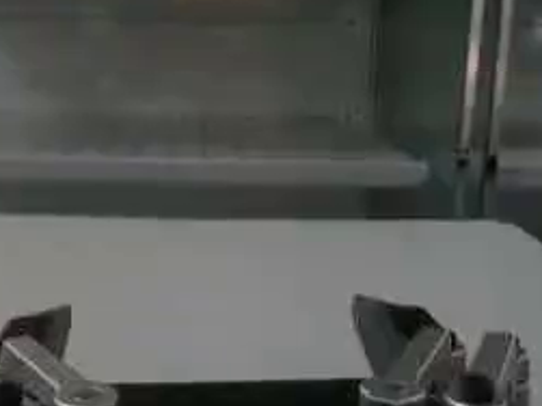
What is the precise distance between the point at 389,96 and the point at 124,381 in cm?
116.4

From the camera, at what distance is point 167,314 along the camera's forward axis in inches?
17.41

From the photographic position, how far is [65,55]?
1.459 metres

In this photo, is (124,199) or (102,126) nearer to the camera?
(102,126)

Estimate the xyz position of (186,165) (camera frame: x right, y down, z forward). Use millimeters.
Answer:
(-139, -62, 1154)

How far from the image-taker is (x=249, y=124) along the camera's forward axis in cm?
144.0

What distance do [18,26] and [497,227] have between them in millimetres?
1134

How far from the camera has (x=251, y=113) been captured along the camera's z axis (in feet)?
5.021

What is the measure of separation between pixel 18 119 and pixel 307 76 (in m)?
0.609

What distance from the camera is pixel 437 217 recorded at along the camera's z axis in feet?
3.886

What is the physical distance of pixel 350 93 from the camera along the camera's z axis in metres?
1.541

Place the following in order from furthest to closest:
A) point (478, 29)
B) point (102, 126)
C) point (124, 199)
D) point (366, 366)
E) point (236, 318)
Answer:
point (124, 199) → point (102, 126) → point (478, 29) → point (236, 318) → point (366, 366)

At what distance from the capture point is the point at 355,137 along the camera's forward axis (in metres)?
1.386

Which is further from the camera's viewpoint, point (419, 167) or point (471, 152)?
point (419, 167)

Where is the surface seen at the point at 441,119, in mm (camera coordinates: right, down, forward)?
(270, -134, 1173)

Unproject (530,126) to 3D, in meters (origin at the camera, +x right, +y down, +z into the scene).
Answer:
(0.551, -0.166, 1.588)

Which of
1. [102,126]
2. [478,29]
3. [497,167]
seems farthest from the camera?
[102,126]

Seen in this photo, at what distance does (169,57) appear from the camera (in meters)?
1.482

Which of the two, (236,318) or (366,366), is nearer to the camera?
(366,366)

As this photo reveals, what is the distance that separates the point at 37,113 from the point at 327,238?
105.2 centimetres

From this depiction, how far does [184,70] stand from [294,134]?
0.297 metres

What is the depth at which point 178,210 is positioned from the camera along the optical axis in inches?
60.44

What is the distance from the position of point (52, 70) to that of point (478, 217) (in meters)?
0.897
